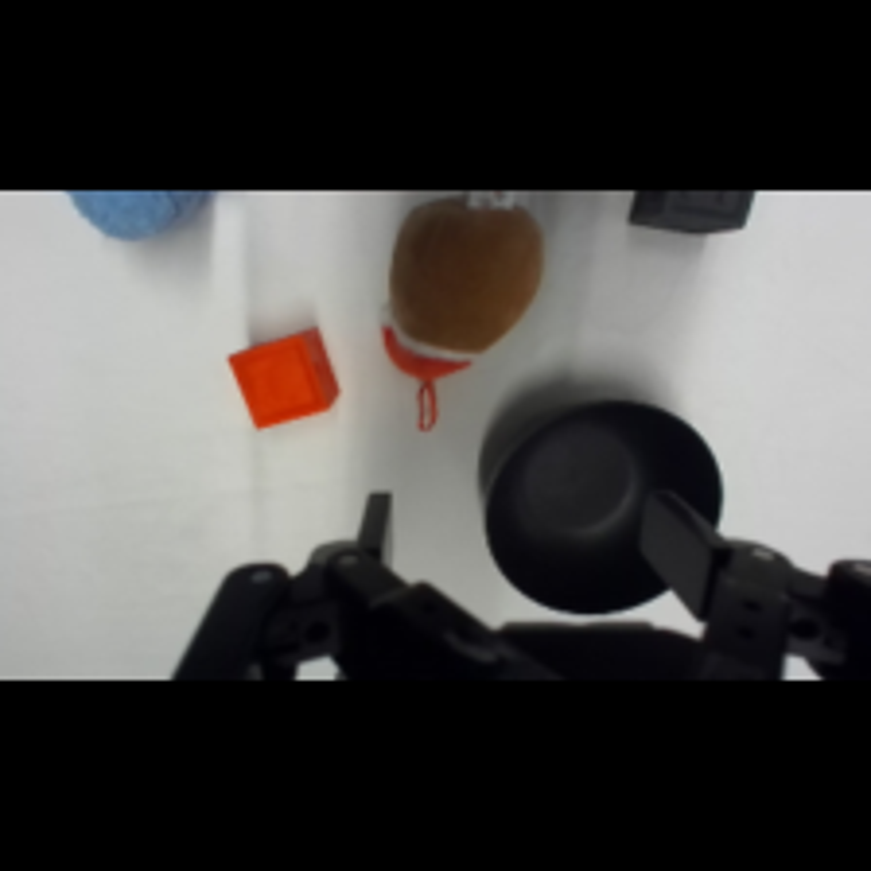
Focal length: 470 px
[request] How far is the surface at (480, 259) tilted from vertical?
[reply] 84°
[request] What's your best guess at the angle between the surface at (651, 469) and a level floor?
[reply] 50°
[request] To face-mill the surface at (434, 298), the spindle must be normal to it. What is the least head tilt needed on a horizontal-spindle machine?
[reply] 62°
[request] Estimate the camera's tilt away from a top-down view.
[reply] 17°
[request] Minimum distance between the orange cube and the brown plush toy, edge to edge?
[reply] 42 mm
